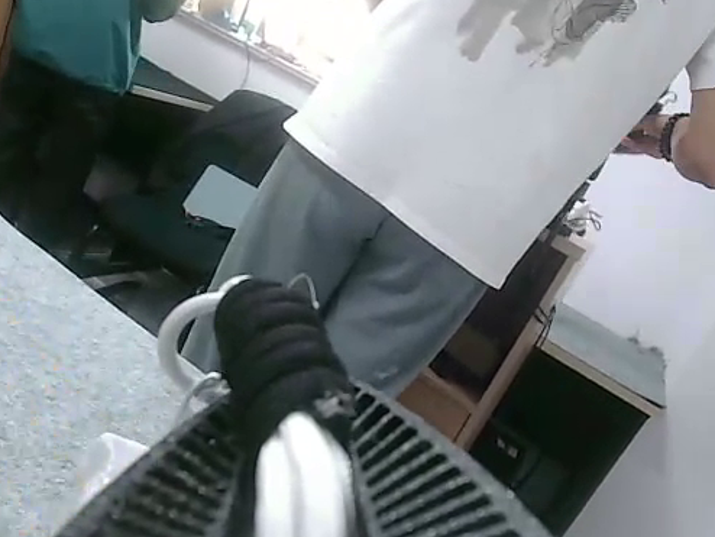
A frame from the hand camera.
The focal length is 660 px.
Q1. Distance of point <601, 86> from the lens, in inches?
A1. That's 28.9 in.

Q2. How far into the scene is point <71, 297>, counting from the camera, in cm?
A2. 63.4 cm from the camera.

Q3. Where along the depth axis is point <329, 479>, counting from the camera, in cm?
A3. Around 10.1 cm.

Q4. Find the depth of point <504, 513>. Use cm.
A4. 9.1 cm, roughly.

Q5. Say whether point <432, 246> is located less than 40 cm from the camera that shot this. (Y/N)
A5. N.

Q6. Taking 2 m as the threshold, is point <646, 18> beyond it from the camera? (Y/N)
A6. N.

